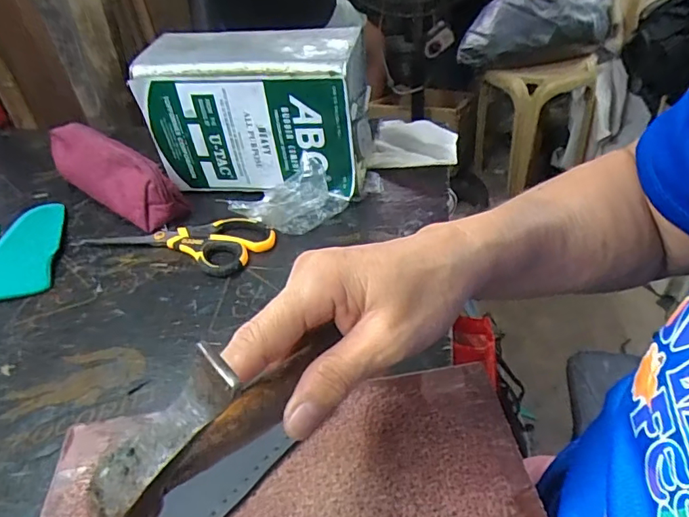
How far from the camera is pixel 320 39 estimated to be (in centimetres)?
51.9

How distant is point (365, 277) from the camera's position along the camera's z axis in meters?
0.229

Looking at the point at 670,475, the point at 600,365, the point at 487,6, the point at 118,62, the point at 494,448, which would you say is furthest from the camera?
the point at 118,62

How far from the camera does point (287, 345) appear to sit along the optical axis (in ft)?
0.728

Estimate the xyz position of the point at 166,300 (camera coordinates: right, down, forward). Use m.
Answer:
(-0.167, 0.040, 0.481)

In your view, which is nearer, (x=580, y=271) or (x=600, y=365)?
(x=580, y=271)

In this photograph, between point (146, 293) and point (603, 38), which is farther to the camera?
point (603, 38)

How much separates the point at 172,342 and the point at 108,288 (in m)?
0.117

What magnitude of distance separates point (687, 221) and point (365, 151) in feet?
1.286

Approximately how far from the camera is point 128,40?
2.464 m

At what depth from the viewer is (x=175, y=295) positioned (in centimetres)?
48.5

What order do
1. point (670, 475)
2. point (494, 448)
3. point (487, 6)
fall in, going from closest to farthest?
point (670, 475) < point (494, 448) < point (487, 6)

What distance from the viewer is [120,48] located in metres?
2.427

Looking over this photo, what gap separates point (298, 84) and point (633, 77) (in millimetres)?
1441

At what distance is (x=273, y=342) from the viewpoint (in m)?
0.219

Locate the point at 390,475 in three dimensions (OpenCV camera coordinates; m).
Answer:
(0.026, 0.123, 0.290)

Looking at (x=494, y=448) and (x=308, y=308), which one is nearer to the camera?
(x=308, y=308)

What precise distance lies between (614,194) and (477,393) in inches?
5.92

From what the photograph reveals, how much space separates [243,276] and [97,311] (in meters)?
0.138

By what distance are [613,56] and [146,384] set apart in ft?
5.294

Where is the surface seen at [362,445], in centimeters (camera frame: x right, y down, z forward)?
(1.1, 11.2, 30.7)

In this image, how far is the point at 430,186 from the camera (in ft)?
1.930

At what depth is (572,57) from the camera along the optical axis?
1472mm
